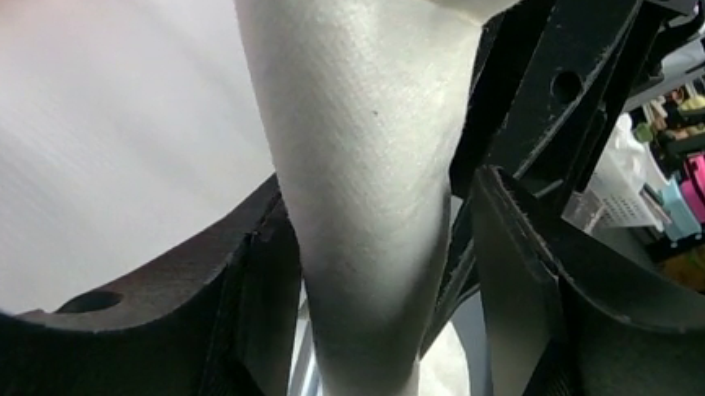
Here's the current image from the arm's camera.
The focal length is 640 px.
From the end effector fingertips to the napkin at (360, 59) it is 7.3 cm.
